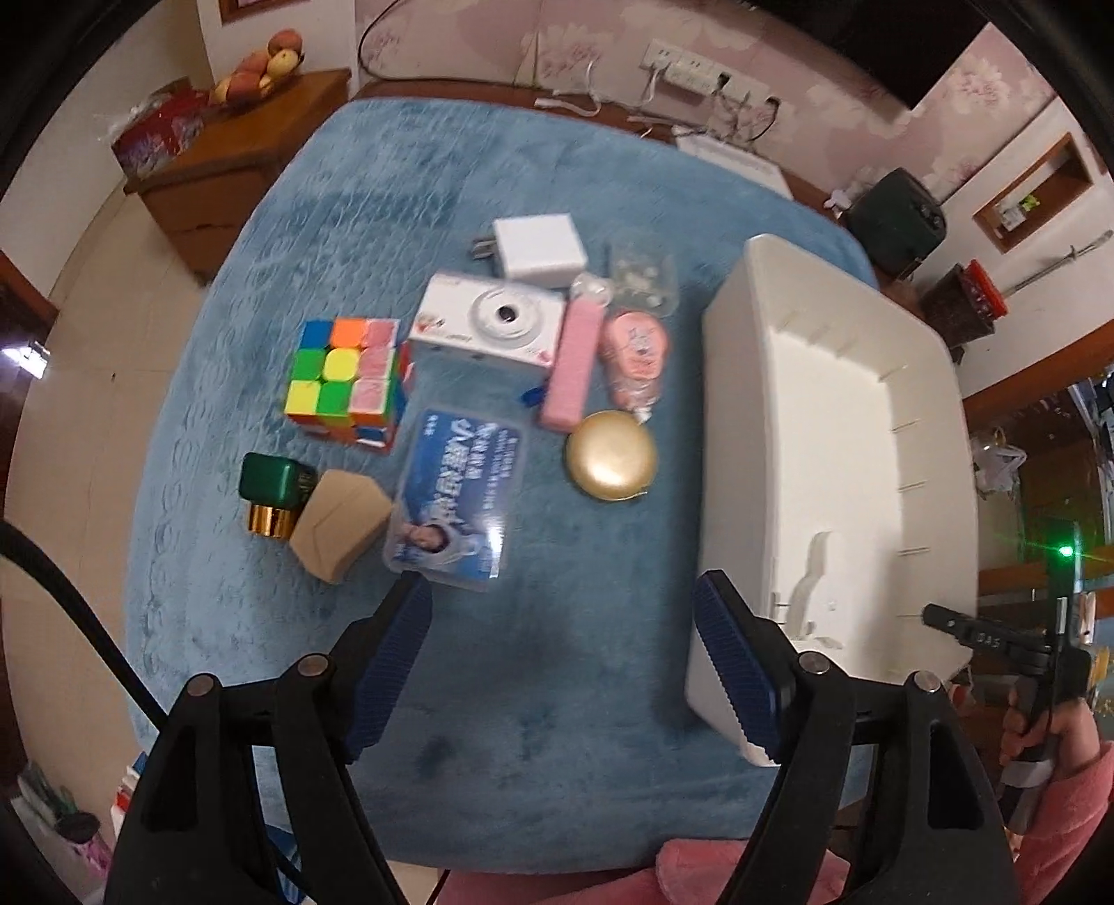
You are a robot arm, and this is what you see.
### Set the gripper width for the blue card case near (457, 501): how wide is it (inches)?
Around 2.2 inches across.

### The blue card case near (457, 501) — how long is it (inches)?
I make the blue card case near (457, 501) about 3.4 inches.

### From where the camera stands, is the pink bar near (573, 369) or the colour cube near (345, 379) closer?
The colour cube is in front.

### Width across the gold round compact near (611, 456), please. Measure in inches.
Around 2.2 inches across.

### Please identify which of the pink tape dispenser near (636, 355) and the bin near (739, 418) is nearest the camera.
The bin is closest.

